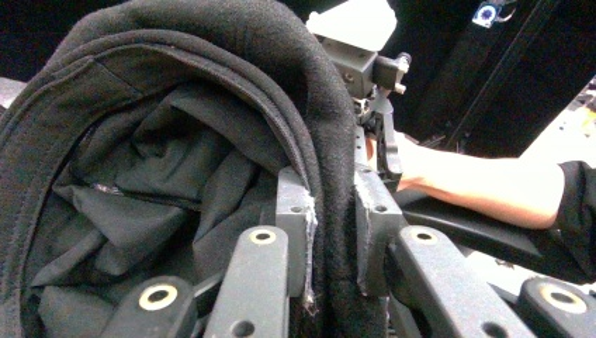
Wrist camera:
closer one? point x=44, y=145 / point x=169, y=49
Point x=169, y=49.

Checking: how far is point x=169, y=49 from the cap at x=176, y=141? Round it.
Roughly 7 cm.

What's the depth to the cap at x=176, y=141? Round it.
Roughly 16 cm.

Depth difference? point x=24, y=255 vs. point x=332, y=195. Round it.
Roughly 6 cm.

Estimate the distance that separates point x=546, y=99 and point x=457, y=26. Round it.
Roughly 47 cm.

